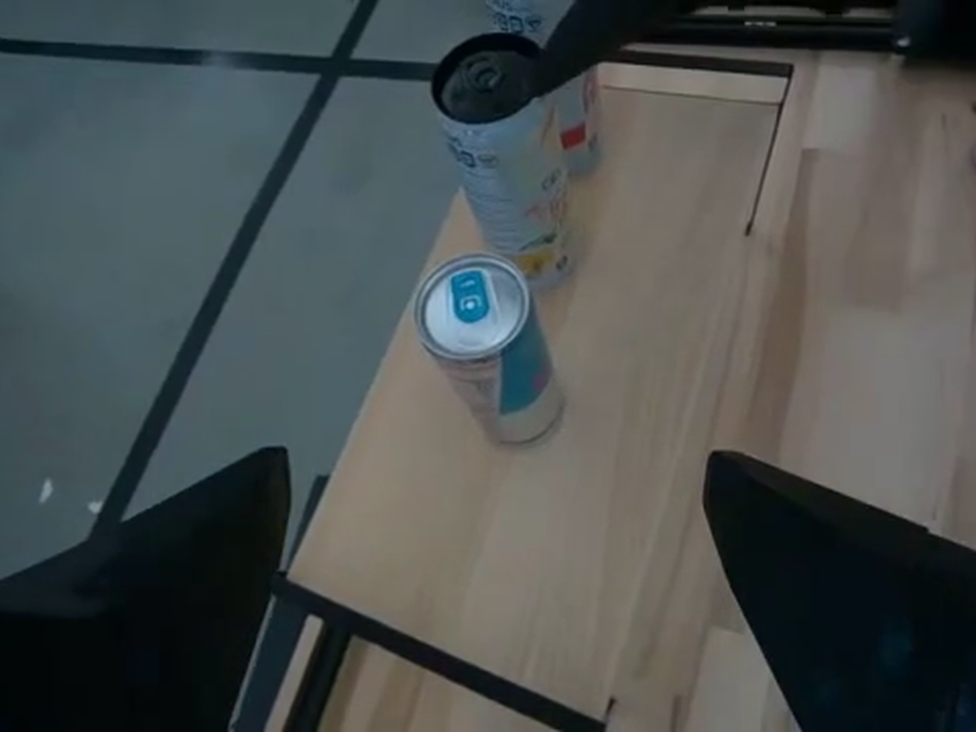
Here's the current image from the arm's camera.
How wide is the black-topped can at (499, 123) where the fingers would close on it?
50 mm
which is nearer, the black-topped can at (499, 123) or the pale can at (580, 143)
The black-topped can
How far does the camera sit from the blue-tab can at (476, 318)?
281 mm
